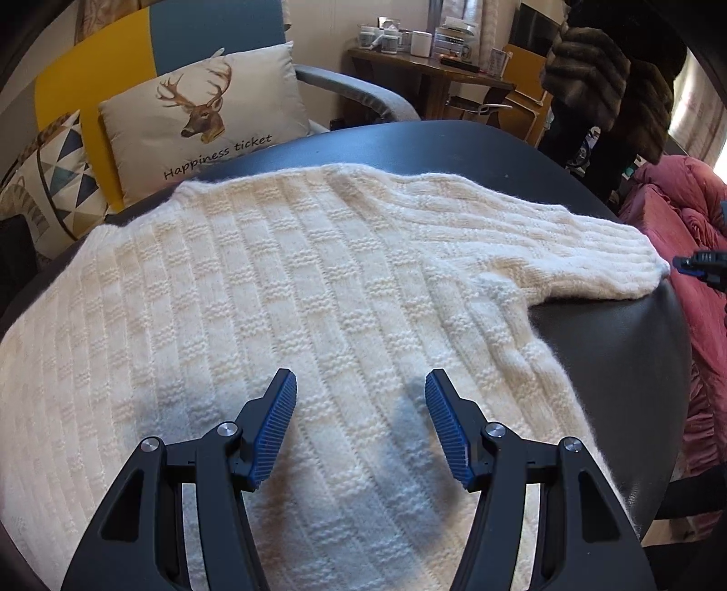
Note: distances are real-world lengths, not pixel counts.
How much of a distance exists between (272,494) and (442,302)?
12.6cm

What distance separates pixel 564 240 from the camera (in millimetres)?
177

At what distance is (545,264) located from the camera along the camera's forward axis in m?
0.156

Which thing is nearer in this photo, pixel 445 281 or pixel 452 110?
pixel 445 281

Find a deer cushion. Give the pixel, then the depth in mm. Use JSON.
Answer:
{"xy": [205, 118], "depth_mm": 420}

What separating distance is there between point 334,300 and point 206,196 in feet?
0.431

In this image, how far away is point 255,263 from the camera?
0.512 ft

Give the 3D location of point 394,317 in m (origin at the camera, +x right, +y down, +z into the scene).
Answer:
(0.018, 0.008, 0.142)

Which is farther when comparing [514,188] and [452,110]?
[452,110]

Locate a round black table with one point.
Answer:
[614, 364]

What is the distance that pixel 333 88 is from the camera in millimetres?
448

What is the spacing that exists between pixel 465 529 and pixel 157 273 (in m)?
0.219

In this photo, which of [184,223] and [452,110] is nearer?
[184,223]

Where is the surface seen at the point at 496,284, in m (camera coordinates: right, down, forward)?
(0.079, -0.010, 0.147)

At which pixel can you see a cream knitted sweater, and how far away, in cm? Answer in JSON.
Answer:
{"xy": [273, 282], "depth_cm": 15.0}

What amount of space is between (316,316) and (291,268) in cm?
3.5

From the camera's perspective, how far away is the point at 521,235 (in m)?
0.176

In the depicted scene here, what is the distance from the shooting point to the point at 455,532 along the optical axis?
0.084 meters

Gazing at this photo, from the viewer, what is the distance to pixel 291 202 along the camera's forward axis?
184mm

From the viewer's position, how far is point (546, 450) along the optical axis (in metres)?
0.066
